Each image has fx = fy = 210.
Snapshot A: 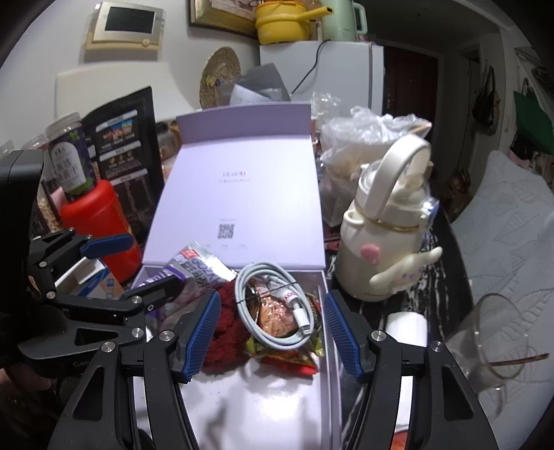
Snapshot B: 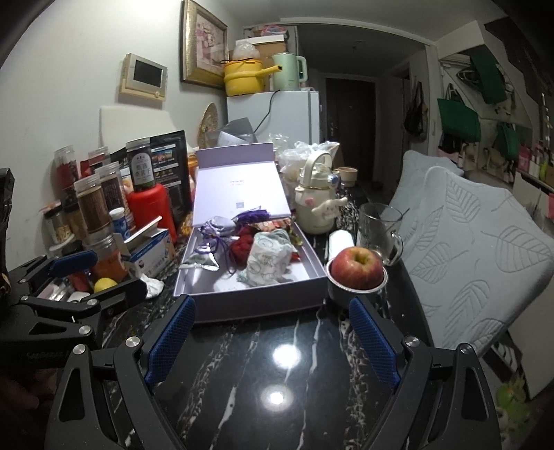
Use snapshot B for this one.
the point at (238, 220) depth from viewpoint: 450mm
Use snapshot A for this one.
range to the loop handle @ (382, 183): 152mm
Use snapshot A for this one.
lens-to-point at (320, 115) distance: 495mm
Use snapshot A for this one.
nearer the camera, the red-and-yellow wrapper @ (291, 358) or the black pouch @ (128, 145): the red-and-yellow wrapper
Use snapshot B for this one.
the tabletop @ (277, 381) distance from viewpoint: 211mm
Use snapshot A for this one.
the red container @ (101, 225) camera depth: 223mm
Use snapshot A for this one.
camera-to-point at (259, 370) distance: 187mm
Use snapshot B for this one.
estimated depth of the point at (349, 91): 2938mm
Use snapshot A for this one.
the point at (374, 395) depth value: 44mm
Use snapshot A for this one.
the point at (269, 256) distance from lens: 228mm
